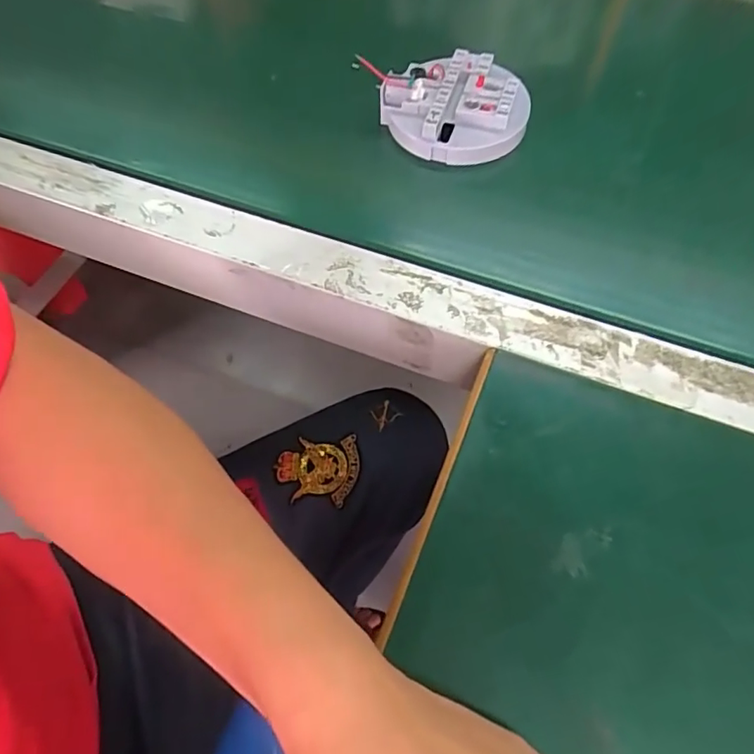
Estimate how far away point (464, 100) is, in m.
0.380
